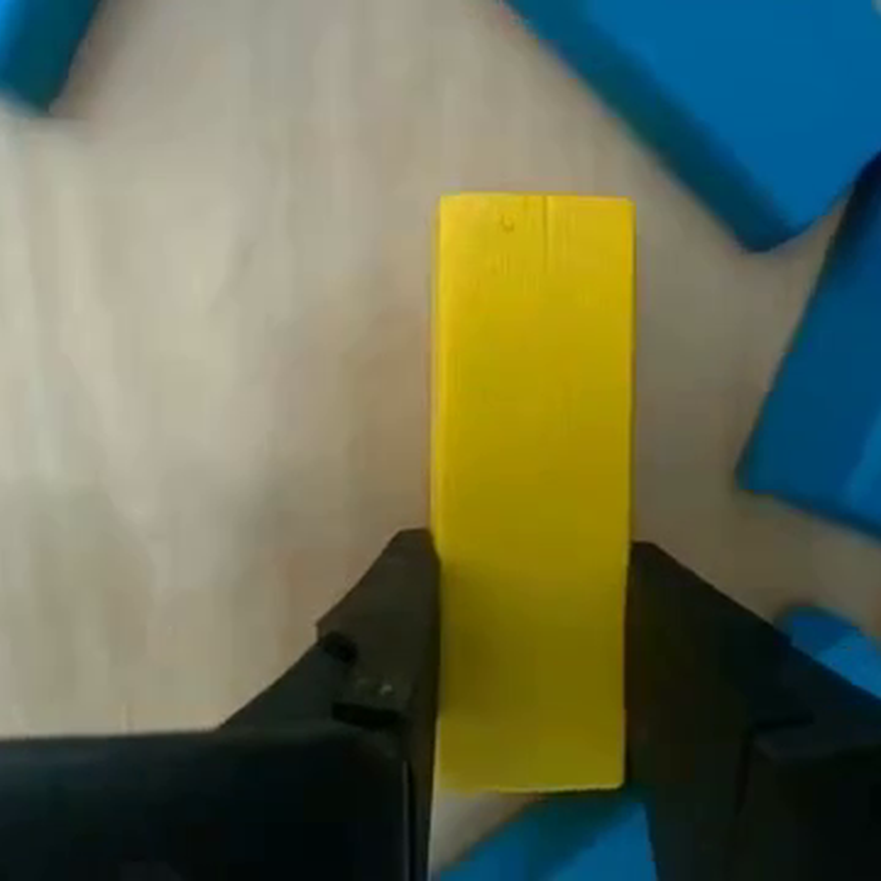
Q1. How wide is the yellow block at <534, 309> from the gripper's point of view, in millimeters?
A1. About 23 millimeters, judging by the image.

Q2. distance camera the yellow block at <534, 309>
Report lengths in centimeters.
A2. Roughly 9.2 centimeters from the viewpoint.

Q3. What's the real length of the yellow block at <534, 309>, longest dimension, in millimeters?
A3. 69 millimeters, roughly.

